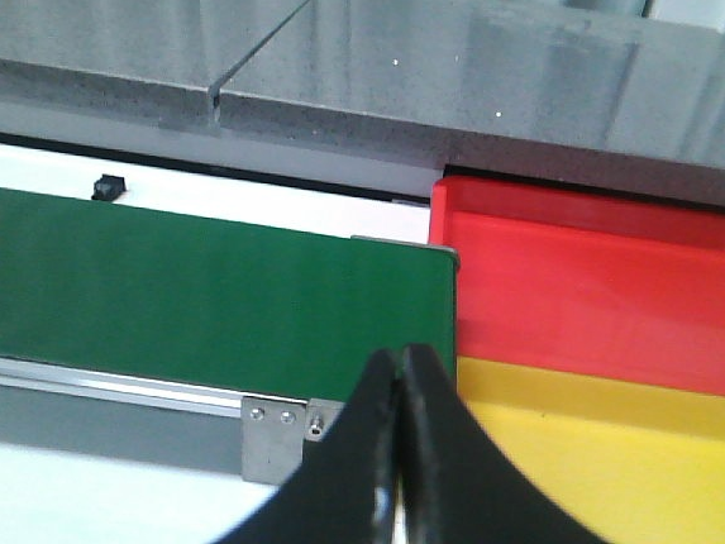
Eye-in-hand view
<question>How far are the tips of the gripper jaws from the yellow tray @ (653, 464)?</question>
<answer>0.339 meters</answer>
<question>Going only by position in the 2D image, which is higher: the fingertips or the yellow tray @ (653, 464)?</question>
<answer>the fingertips</answer>
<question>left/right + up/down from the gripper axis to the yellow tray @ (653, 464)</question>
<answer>right 0.155 meters, down 0.207 meters</answer>
